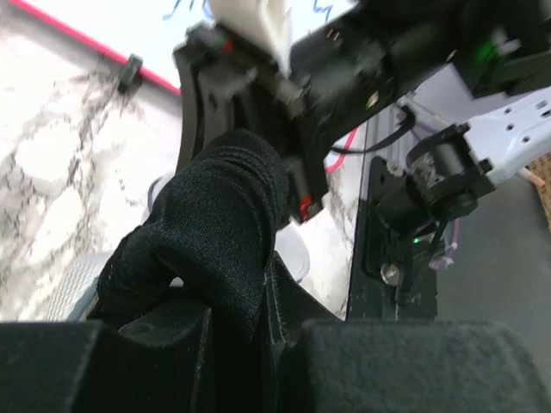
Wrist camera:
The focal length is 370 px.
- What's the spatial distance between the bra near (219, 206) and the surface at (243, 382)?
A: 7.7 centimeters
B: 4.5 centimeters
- B
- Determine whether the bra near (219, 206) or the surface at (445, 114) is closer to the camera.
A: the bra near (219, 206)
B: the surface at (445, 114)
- A
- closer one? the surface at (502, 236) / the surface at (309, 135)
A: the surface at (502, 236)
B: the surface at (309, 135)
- B
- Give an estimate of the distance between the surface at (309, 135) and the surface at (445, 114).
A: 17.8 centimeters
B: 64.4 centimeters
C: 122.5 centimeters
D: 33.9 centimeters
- B
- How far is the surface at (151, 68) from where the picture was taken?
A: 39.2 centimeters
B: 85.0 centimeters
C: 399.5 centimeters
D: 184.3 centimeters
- A
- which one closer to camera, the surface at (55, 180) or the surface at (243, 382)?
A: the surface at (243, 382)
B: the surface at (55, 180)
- A
